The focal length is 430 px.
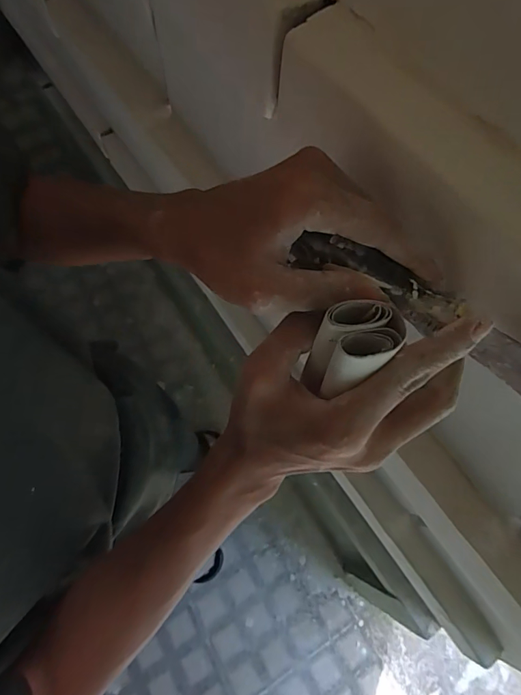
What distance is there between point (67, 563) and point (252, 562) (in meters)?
1.14

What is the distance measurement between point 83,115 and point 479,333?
41.62 inches

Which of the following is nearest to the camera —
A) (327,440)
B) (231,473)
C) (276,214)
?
(276,214)

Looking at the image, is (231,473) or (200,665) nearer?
(231,473)

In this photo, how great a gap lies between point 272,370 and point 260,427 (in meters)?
0.04

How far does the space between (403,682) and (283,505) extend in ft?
1.84

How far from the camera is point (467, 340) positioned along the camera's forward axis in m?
0.19

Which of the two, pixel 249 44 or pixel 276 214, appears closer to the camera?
pixel 276 214

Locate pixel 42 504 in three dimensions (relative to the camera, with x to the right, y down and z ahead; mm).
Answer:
(-149, 106, 319)

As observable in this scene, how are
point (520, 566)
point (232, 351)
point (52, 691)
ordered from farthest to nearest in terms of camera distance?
point (232, 351) → point (520, 566) → point (52, 691)

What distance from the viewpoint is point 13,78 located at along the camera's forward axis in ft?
4.21

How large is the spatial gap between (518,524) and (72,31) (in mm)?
897

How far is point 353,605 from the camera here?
1.34 metres

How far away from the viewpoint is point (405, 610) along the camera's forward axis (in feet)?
2.88

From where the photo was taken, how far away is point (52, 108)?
1333 millimetres

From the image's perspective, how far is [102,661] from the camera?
33.1 centimetres

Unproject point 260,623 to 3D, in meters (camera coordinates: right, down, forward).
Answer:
(0.008, 0.791, 1.347)

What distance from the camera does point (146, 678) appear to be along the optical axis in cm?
130.2

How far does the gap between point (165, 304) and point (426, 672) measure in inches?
54.91

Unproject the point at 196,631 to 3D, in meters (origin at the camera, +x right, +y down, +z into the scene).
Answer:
(-0.175, 0.795, 1.328)

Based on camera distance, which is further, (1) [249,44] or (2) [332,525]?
(2) [332,525]

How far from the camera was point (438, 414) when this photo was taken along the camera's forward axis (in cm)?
22.0

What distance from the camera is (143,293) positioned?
1631mm
